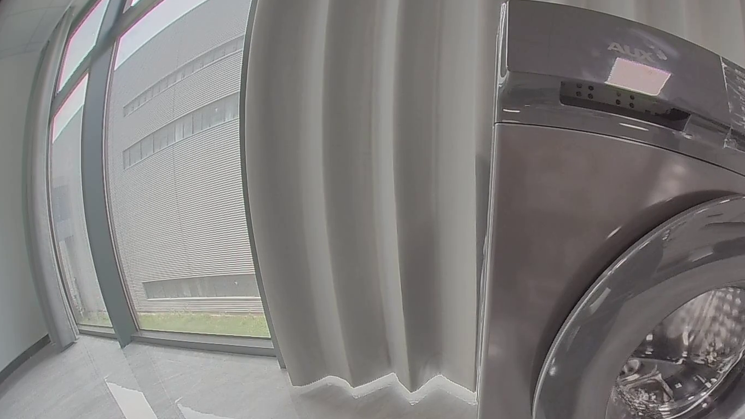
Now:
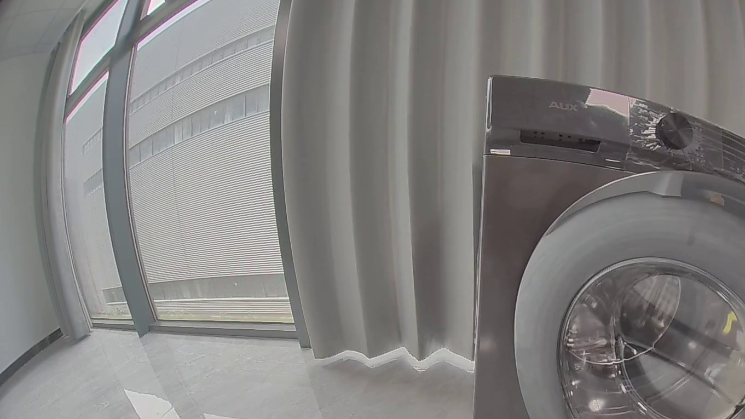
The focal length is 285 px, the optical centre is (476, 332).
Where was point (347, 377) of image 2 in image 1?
[328, 409]
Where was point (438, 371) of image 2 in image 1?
[434, 403]
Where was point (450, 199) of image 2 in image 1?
[447, 199]
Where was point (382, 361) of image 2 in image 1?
[368, 390]
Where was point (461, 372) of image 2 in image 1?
[461, 404]
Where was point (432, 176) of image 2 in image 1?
[424, 170]
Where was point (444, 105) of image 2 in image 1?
[440, 83]
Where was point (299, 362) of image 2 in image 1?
[278, 387]
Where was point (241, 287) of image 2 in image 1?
[217, 298]
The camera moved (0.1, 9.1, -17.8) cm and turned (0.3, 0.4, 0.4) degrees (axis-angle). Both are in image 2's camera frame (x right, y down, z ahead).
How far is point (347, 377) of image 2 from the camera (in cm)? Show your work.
Match in image 1: (328, 409)
Lens distortion: too large to triangulate
Depth by eye ≈ 106.0 cm
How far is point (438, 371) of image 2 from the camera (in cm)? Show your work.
Match in image 1: (434, 403)
Lens distortion: small
With the camera's turn undone = (434, 403) rotated by (-0.3, -0.4, -0.4) degrees = (432, 405)
Parallax in y = 405 − 371 = 34 px
Pixels from centre = 405 − 332 = 73 px
Depth = (focal length × move down − pixels from centre × move ahead) ÷ parallax = (285 × 9.1 − 73 × (-17.8)) ÷ 34 = (2593.5 − (-1299.4)) ÷ 34 = 3892.9 ÷ 34 = 114.5 cm
